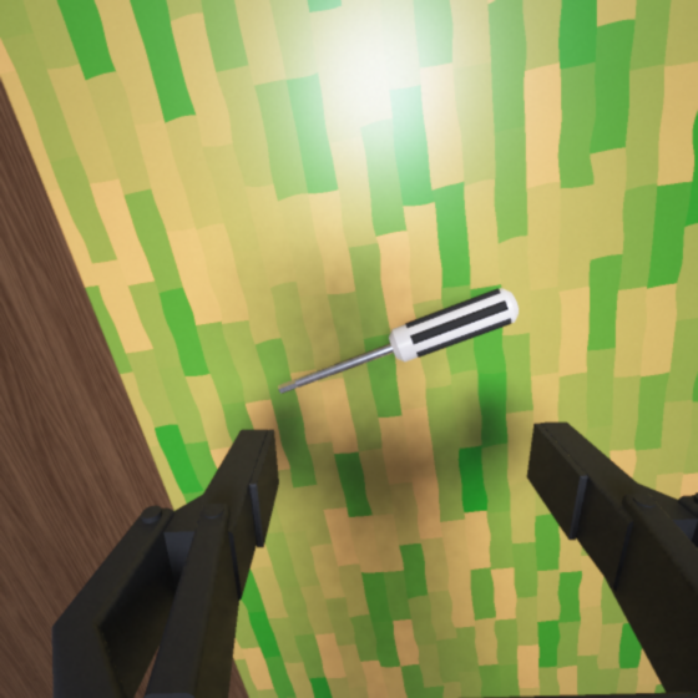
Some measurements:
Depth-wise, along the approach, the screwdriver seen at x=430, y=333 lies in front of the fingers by 6.0 cm.
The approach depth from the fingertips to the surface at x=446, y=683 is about 8.7 cm.
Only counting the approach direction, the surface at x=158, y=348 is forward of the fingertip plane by 8.4 cm.
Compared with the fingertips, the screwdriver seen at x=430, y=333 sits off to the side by 2.0 cm right.
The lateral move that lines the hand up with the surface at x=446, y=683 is 5.5 cm right.
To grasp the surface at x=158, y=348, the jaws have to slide left.
